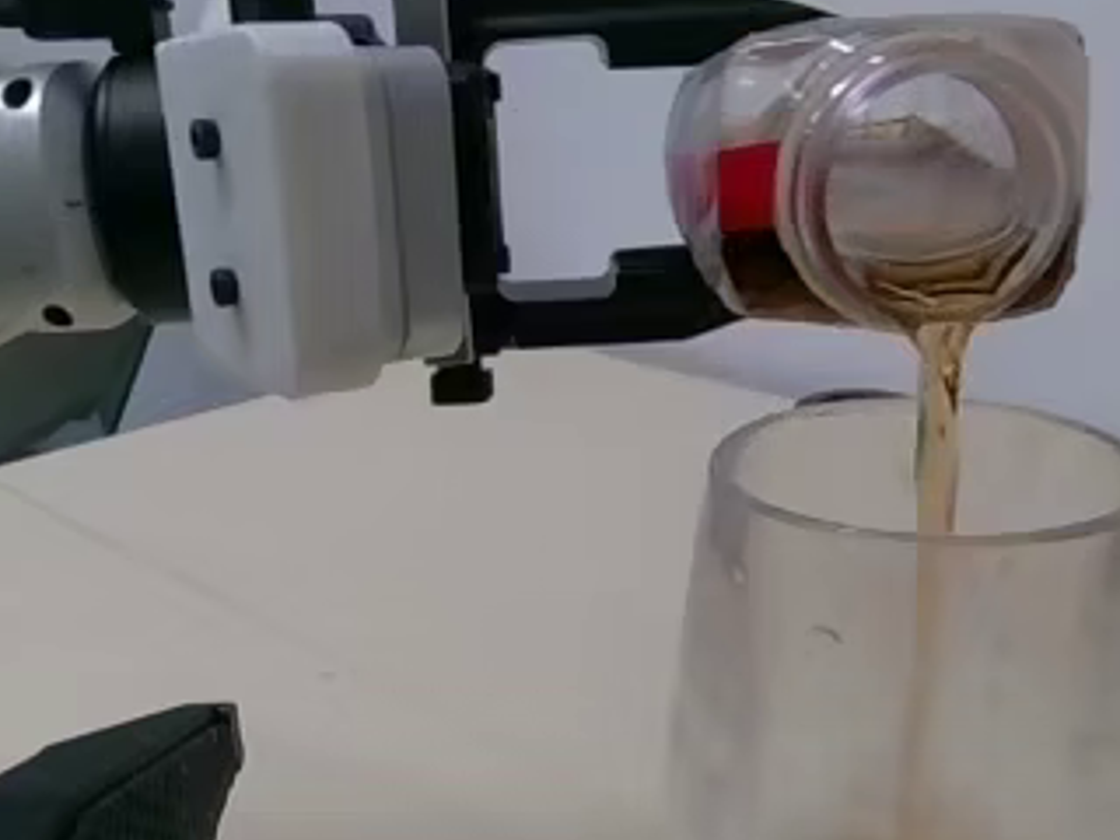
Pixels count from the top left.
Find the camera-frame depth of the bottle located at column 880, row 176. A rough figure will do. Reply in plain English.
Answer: The bottle located at column 880, row 176 is at a depth of 18 cm.
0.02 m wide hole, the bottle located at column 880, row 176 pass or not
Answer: nope
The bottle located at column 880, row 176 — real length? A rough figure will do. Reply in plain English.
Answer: Taking its longest dimension, the bottle located at column 880, row 176 measures about 6 cm.
